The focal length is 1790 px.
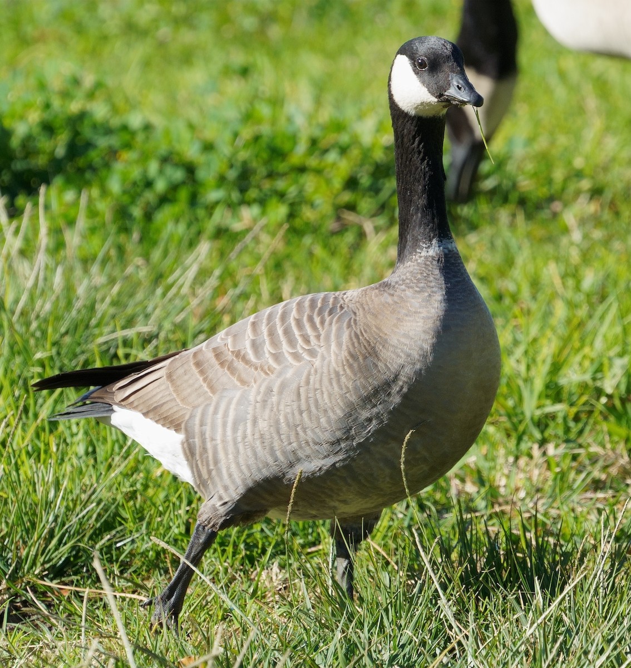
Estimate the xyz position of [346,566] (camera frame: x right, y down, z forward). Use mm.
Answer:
(100, 751, 5801)

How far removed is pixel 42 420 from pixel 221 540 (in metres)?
0.93

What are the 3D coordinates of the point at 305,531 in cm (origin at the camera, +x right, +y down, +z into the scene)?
(-4, 73, 660)

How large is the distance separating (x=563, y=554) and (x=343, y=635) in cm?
116

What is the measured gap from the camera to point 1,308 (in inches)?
299

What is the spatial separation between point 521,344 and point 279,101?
606cm

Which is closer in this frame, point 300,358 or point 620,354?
point 300,358

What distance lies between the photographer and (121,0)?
21094 mm

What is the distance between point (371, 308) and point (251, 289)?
14.1ft

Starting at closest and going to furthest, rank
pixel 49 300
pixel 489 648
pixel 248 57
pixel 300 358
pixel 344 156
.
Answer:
pixel 489 648
pixel 300 358
pixel 49 300
pixel 344 156
pixel 248 57

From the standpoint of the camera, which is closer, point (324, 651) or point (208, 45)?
point (324, 651)

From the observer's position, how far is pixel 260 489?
537 centimetres

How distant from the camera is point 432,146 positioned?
5523 millimetres

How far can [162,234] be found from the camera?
10.3 meters

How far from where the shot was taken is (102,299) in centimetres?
821

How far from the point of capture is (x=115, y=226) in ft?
32.9

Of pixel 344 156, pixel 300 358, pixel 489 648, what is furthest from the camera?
pixel 344 156

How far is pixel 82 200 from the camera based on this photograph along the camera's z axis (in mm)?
8703

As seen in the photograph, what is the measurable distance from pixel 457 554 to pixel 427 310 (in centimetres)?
101

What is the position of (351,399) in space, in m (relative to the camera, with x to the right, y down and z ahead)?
(0.10, 0.18, 5.05)

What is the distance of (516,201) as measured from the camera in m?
12.2

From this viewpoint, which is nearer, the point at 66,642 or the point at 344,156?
the point at 66,642

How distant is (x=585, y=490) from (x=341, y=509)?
184 centimetres
